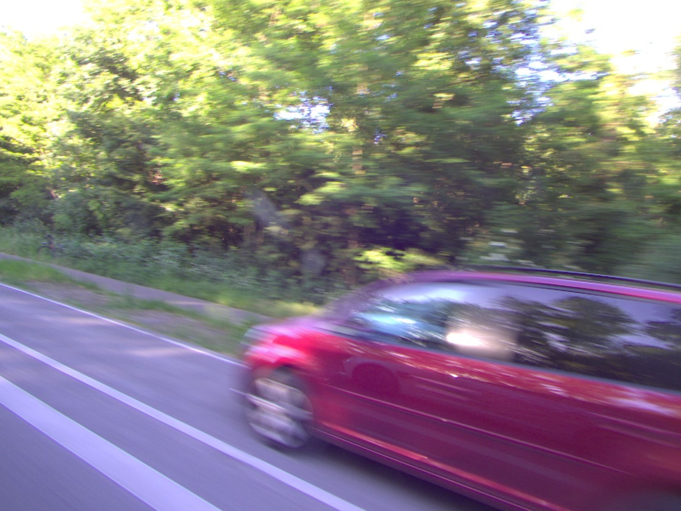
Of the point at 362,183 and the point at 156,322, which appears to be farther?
the point at 362,183

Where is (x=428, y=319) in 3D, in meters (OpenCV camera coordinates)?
(0.94, 0.66, 4.40)

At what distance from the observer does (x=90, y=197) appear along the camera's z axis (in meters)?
19.7

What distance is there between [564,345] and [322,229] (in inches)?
429

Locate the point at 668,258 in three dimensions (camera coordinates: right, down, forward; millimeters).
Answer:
(7207, 53, 8853)

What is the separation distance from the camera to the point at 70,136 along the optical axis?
19182 mm

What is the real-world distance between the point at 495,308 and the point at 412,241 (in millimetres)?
11012

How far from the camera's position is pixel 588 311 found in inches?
93.6

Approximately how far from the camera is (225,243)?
18872mm

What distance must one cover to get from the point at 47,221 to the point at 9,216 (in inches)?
134

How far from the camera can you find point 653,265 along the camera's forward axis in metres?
8.25

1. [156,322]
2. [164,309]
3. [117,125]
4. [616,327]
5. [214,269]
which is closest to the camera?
[616,327]

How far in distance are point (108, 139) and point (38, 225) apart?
33.9 ft

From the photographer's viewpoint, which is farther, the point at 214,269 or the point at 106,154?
the point at 106,154

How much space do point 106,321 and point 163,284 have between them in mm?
6321

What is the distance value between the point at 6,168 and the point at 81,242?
408 inches

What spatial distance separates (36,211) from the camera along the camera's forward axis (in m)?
26.0

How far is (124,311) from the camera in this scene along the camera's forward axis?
28.2 feet

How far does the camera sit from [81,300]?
10082 mm

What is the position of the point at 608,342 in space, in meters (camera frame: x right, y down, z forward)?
(1.48, 0.46, 2.23)

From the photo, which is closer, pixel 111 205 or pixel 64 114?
pixel 111 205

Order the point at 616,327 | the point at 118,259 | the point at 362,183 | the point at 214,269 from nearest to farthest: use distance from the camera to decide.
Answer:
1. the point at 616,327
2. the point at 362,183
3. the point at 214,269
4. the point at 118,259

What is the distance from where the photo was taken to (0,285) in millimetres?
10348
